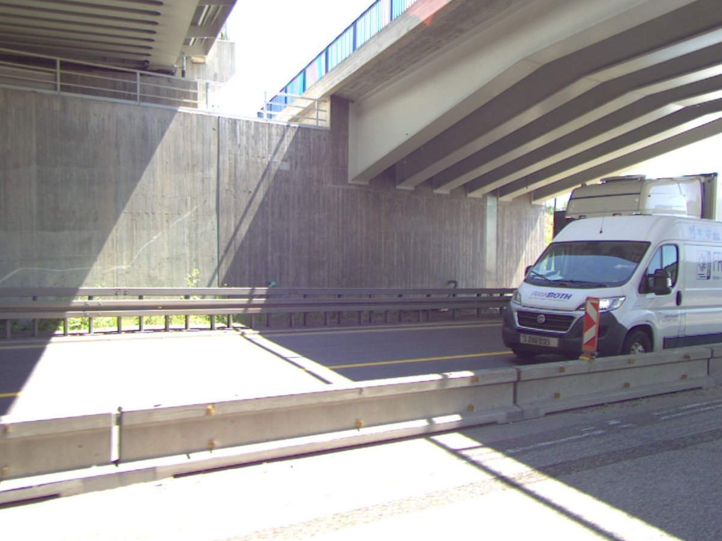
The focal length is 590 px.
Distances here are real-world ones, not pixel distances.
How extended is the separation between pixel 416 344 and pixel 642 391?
3.98 m

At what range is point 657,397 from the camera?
300 inches

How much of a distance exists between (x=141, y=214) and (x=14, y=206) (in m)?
3.37

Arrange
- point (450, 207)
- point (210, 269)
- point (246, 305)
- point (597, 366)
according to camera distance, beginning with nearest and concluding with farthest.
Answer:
point (597, 366) < point (246, 305) < point (210, 269) < point (450, 207)

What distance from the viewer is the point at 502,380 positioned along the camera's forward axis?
6.20 m

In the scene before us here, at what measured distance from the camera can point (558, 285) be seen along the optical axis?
32.0ft

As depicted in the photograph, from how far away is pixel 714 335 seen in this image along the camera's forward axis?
1084 centimetres

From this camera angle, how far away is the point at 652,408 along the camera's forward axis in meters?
6.91

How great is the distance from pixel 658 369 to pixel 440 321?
756 cm

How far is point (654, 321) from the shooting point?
9.52 meters

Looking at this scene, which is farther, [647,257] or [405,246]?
[405,246]

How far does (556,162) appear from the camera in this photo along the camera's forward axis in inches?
912

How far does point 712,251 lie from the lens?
1064cm

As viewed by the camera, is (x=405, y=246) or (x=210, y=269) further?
(x=405, y=246)

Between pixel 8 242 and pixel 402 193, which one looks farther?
pixel 402 193

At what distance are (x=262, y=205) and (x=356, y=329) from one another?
24.7ft

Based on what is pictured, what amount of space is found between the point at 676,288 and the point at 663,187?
701cm

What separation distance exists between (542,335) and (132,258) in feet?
38.3

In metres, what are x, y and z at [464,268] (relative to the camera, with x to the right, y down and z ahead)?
(4.16, -0.07, 25.03)

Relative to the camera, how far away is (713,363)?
9.03 m

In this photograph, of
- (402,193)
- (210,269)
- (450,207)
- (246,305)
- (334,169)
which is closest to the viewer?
(246,305)

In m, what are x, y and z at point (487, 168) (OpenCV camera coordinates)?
(4.83, -3.81, 23.87)

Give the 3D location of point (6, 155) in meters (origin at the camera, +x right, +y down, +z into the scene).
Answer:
(-9.11, -2.85, 14.30)
